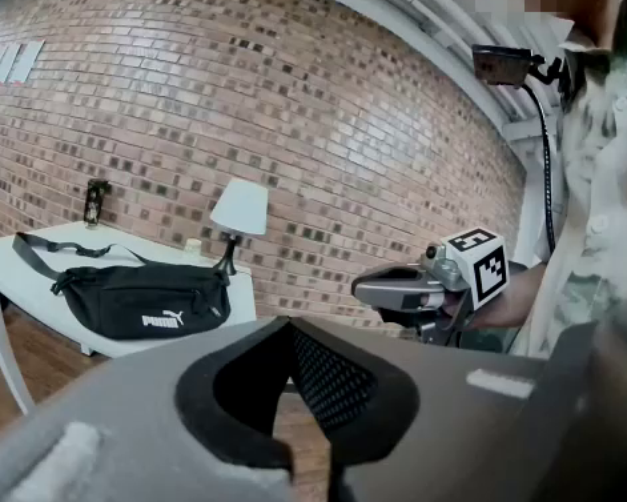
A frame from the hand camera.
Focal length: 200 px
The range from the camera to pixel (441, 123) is 109 cm.
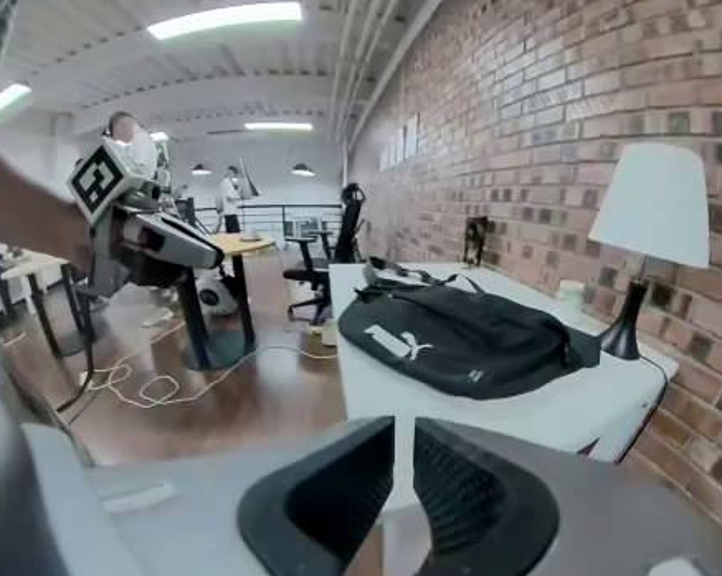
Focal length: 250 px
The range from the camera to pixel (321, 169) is 449 cm.
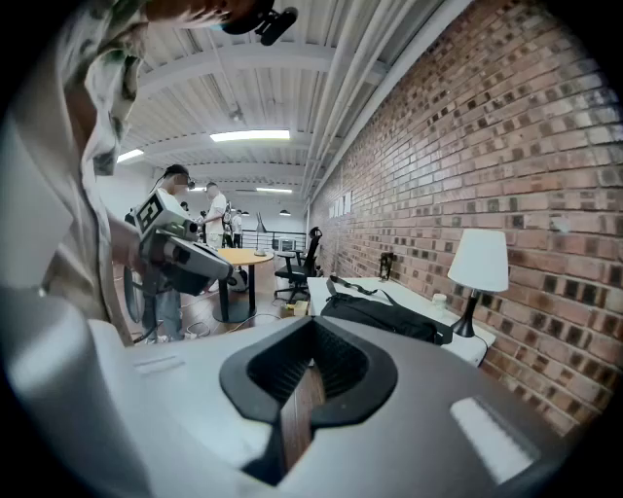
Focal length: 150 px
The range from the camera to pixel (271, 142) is 267 cm.
